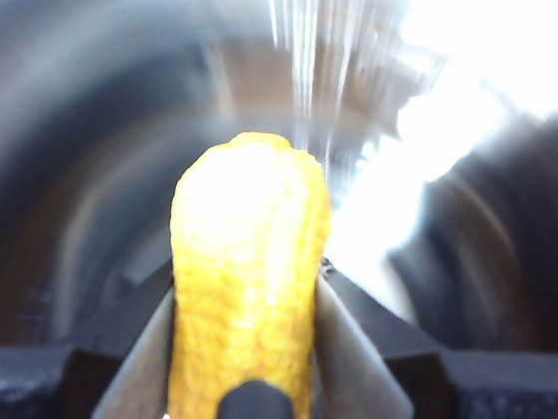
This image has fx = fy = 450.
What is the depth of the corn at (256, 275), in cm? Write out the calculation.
Real size ~ 3.3 cm
Edge pixels: (173, 274), (316, 277)
Size in pixels = sqrt((316 - 173)**2 + (277 - 274)**2) = 143 px
Depth = focal length * real size / size in pixels = 450 * 3.3 / 143 = 10.4 cm
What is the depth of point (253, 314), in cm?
9.3
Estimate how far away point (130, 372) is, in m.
0.081
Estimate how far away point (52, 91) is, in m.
0.156
